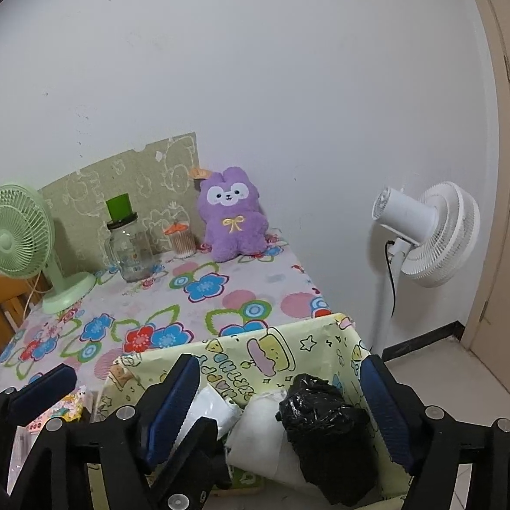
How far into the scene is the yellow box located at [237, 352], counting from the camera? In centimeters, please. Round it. 20 centimeters
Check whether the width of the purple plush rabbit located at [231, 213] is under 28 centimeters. yes
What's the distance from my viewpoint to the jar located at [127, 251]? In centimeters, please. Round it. 49 centimeters
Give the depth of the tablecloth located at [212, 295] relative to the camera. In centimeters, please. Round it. 44 centimeters
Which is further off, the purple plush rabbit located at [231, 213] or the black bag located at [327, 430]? the purple plush rabbit
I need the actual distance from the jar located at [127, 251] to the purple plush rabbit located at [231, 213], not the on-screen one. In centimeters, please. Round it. 24 centimeters
